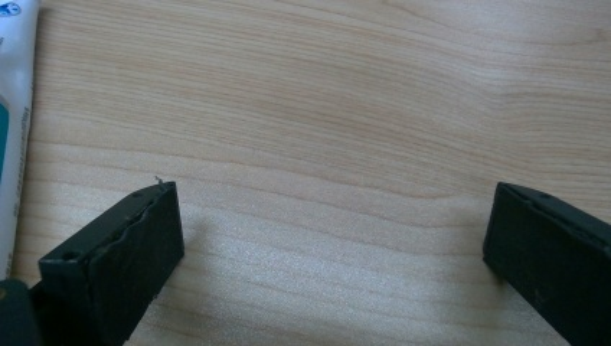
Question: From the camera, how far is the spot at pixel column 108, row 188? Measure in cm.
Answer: About 10.5 centimeters.

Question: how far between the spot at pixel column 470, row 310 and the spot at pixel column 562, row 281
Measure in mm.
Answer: That's roughly 30 millimeters.

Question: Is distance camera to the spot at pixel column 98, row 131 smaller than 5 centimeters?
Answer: Nope

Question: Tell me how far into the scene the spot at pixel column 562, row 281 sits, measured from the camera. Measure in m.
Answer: 0.065 meters, roughly.

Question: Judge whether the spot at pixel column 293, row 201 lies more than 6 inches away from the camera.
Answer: Nope

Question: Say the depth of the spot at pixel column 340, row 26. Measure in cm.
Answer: Its depth is about 14.2 centimeters.

